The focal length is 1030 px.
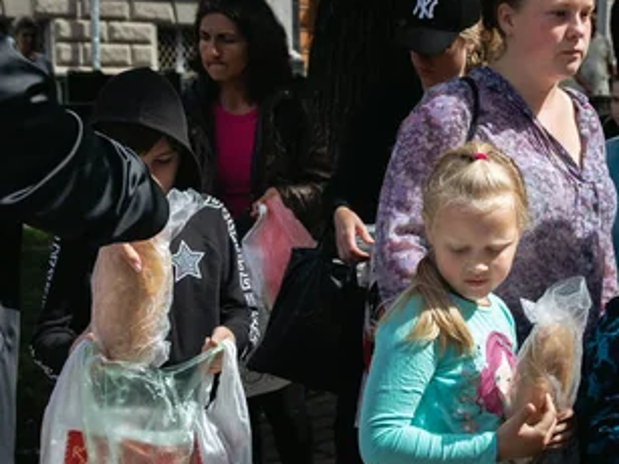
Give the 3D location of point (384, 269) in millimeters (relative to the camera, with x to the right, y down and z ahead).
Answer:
(188, 94, 2583)

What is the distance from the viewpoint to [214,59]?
3.98m

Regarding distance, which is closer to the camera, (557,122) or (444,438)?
(444,438)

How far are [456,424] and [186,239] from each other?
3.90 ft

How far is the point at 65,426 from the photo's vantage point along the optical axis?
2.66 m

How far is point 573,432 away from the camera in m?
2.25

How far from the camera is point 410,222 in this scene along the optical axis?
8.52ft

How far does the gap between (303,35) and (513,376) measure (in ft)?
68.3

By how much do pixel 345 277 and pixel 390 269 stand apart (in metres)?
0.39

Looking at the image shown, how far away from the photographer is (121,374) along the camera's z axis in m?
2.64

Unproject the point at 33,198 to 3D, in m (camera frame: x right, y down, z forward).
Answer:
(-0.47, -0.06, 1.81)

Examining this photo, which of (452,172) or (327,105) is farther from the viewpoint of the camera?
(327,105)

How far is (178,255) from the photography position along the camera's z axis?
3.10 metres

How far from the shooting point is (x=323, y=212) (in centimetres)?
349

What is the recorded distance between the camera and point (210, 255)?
3162mm

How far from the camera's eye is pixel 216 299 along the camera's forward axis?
10.3ft

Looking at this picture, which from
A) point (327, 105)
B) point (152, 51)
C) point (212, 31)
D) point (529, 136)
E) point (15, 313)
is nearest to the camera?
point (15, 313)

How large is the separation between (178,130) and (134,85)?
184 millimetres

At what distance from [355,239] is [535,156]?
2.08 ft

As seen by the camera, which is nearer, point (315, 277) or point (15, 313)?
point (15, 313)

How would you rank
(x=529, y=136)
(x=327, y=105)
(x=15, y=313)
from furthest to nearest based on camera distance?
1. (x=327, y=105)
2. (x=529, y=136)
3. (x=15, y=313)

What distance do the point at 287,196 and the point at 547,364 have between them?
1.85 metres

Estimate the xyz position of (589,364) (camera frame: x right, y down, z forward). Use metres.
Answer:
(0.63, 0.30, 2.26)
